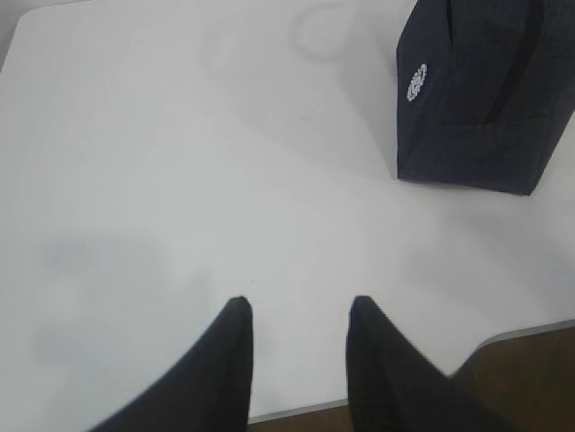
### Range to point (260,97)?
Options: 0.52 m | 0.84 m
0.52 m

### Range to point (525,331)?
Options: 0.50 m | 0.35 m
0.35 m

### Range to point (521,91)?
Options: 0.33 m | 0.56 m | 0.12 m | 0.20 m
0.33 m

### Range to point (192,260)?
Options: 0.40 m | 0.21 m
0.40 m

